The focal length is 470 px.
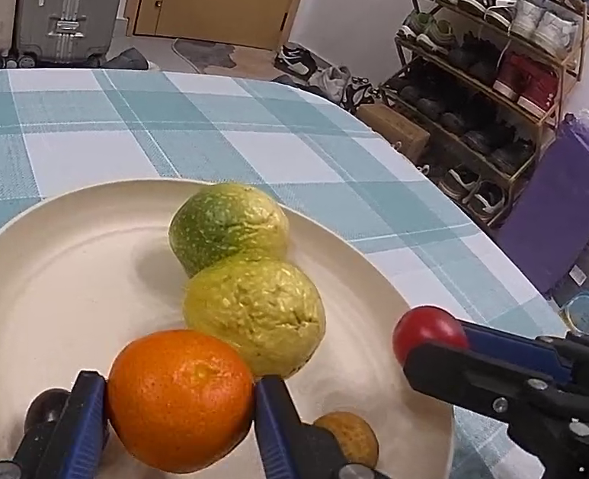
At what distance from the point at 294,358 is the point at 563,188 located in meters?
1.442

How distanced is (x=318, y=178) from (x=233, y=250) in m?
0.182

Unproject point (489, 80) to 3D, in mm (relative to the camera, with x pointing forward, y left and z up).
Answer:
(1469, -703, 541)

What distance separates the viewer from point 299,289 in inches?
6.43

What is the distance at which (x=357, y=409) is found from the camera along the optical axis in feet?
0.631

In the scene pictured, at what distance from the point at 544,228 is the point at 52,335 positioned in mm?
1522

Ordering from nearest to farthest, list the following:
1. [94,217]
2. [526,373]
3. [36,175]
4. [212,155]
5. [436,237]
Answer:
[526,373] → [94,217] → [36,175] → [212,155] → [436,237]

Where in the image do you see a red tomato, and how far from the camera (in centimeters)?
(425, 332), 16.7 centimeters

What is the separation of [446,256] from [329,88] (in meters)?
1.739

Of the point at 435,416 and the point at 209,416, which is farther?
the point at 435,416

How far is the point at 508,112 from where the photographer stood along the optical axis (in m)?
1.553

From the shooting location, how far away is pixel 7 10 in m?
1.165

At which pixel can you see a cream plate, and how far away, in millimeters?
[56, 320], 163 millimeters

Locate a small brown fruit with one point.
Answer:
(350, 438)

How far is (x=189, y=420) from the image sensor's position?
0.104 m

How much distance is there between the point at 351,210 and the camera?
335mm

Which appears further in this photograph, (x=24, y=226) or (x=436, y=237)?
(x=436, y=237)

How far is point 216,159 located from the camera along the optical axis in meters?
0.321

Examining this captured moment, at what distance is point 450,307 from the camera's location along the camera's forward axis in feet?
0.951

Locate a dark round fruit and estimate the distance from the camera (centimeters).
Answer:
(45, 407), 11.6 centimeters

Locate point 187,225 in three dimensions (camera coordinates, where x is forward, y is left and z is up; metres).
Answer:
(0.192, 0.045, 0.006)
